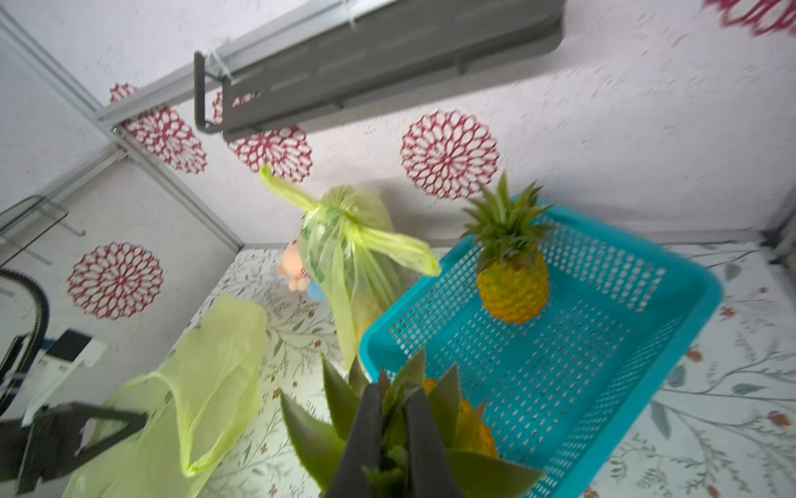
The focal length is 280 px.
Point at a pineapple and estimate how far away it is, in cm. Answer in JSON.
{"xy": [512, 268], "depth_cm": 35.7}
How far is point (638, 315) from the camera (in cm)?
37.3
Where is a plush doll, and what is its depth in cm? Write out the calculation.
Pixel: (291, 268)
Edges: (284, 250), (299, 290)
Size in the image = sqrt((299 - 284)**2 + (290 - 250)**2) = 43 px
Physical size ~ 9.6 cm
Depth = focal length * physical size / size in the image = 280 * 9.6 / 43 = 62.5 cm
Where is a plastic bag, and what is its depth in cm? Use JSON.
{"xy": [355, 255], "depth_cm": 38.5}
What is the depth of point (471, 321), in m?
0.465
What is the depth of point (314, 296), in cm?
57.9
